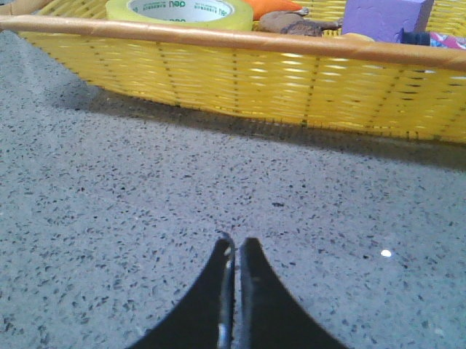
Considering the yellow basket at <394, 90> and the yellow tape roll, the object farther from the gripper's fingertips is the yellow tape roll.
Horizontal move in the image needed to bring the yellow tape roll to the purple block at <379, 19>: right.
Vertical direction in the photo, the purple block at <379, 19> to the yellow basket at <394, 90>: down.
